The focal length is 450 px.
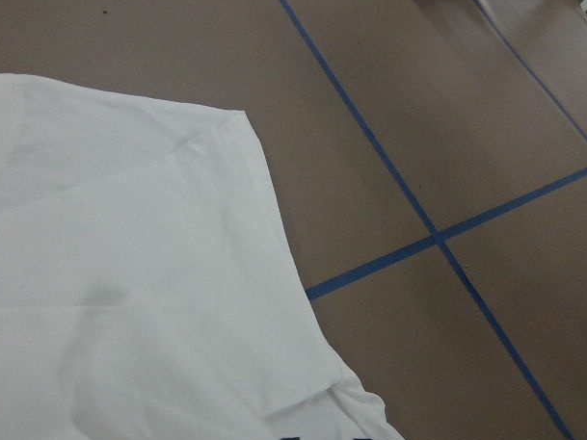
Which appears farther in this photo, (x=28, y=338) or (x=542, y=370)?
(x=542, y=370)

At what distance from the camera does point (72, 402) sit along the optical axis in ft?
0.833

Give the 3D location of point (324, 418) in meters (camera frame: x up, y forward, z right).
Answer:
(-0.134, 0.301, 0.021)

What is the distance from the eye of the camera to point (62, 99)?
0.355 meters

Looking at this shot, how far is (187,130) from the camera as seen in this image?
387 millimetres

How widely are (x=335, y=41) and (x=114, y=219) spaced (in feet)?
1.171

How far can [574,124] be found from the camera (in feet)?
2.222

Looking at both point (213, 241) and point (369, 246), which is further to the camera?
point (369, 246)

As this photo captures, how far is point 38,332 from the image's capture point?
0.267 m

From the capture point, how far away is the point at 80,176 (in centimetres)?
32.8

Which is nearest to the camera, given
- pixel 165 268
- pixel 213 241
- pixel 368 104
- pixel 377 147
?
pixel 165 268

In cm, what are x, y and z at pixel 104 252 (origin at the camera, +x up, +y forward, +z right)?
(-2.2, 30.7, -12.9)

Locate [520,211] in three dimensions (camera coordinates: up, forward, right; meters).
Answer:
(0.010, 0.514, 0.261)

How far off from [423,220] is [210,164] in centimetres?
21.5

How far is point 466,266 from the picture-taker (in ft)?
1.426

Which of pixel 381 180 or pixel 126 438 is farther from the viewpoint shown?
pixel 381 180

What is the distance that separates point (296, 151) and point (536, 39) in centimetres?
60.8

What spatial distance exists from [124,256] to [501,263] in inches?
14.21

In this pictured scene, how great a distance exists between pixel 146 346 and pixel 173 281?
0.160 feet

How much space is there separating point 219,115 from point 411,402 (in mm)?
291

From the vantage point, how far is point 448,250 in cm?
43.6

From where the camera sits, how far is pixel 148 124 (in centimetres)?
37.5

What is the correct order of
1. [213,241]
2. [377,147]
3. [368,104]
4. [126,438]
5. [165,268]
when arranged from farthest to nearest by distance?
[368,104], [377,147], [213,241], [165,268], [126,438]
